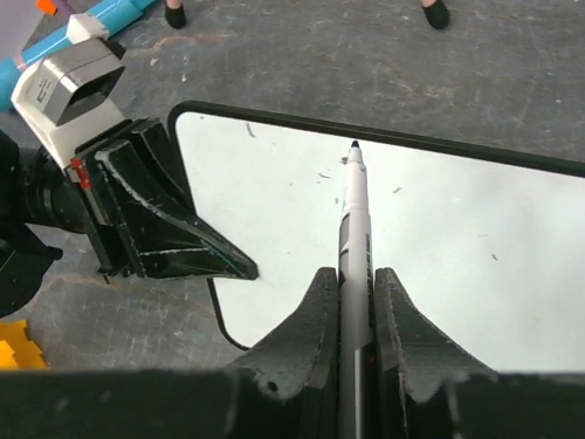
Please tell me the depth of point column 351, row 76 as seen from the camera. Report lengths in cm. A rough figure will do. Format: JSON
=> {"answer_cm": 46}
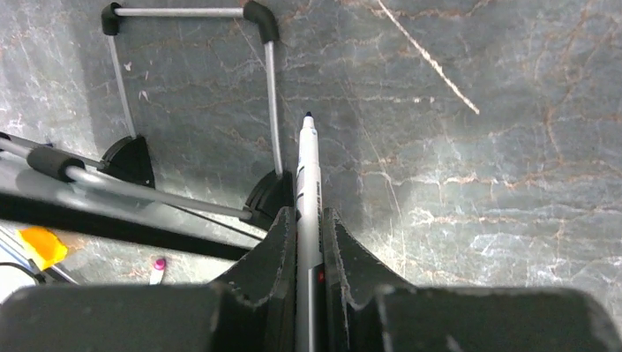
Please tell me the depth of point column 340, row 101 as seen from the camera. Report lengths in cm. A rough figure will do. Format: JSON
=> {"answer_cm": 20}
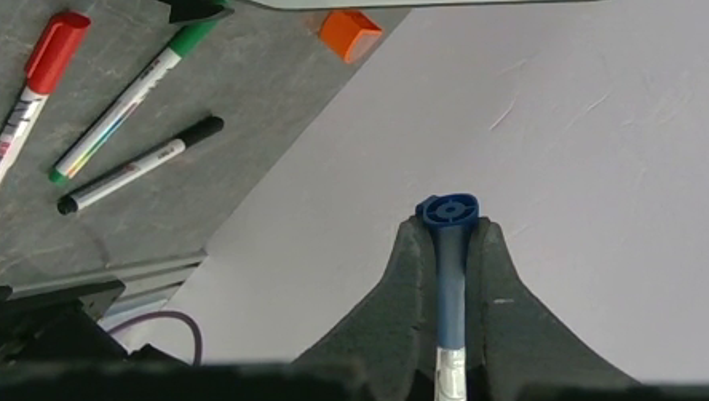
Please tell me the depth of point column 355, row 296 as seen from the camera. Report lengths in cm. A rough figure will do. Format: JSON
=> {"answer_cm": 84}
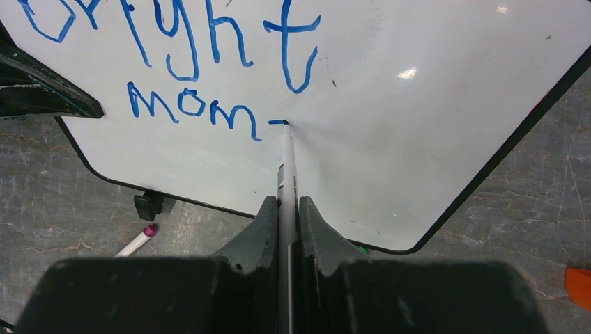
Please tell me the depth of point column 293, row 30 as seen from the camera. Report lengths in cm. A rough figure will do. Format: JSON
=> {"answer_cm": 14}
